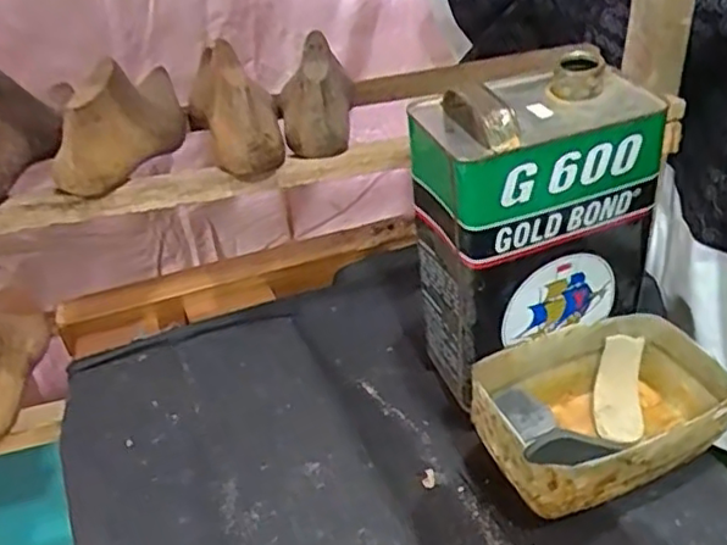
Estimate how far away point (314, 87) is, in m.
0.593
